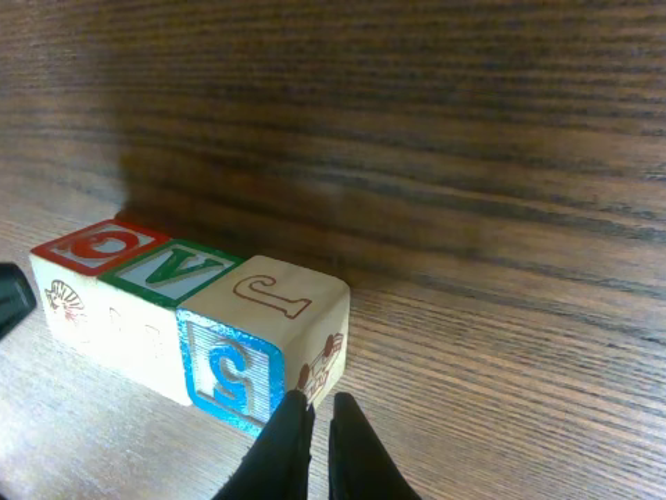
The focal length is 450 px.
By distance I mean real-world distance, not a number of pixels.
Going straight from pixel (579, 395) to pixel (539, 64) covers 6.7 cm.
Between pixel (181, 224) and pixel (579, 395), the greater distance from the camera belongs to pixel (181, 224).
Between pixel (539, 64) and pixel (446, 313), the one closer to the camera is pixel (539, 64).
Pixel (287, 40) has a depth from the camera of 9.6 cm.
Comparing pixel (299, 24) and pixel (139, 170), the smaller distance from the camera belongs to pixel (299, 24).
